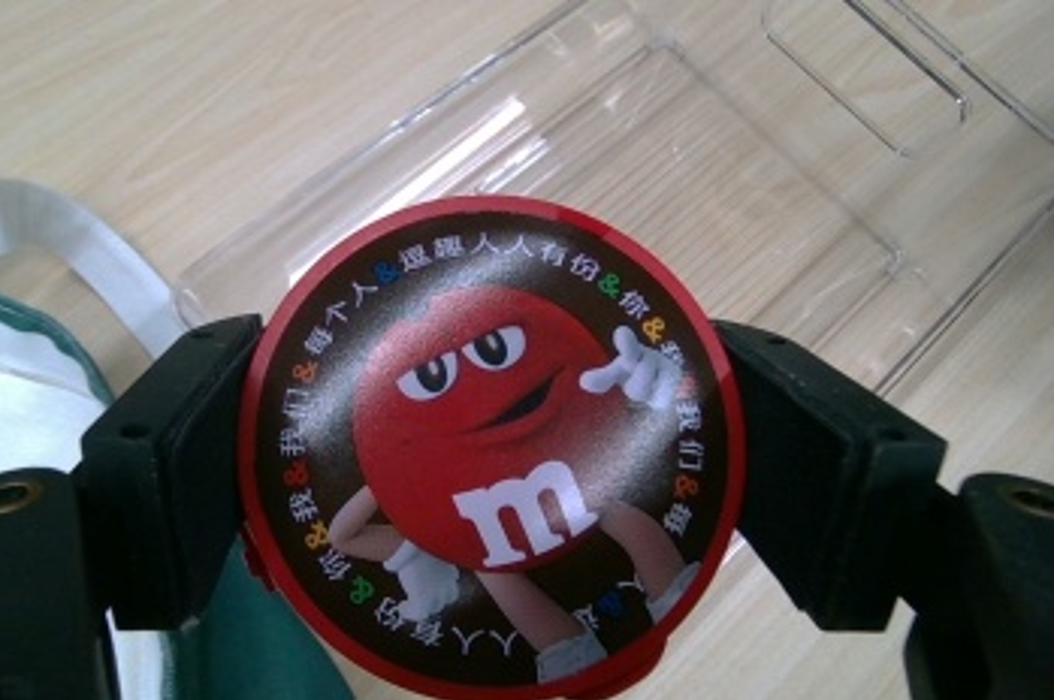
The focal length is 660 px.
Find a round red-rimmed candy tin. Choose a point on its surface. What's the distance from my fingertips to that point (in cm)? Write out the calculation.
Where the fingertips would meet: pixel (496, 374), depth ≈ 11.2 cm
Round red-rimmed candy tin: pixel (493, 442), depth ≈ 7.4 cm
Forward = object depth − fingertip depth = 7.4 − 11.2 = -3.8 cm
Right of the fingertips ≈ -0.4 cm
Down from the fingertips ≈ 0.7 cm
Straight-line distance = √(forward² + right² + down²) = √((-3.8)² + (-0.4)² + 0.7²) = 3.9 cm
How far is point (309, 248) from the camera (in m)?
0.276
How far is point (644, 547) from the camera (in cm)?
7.4
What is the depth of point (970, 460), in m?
0.269
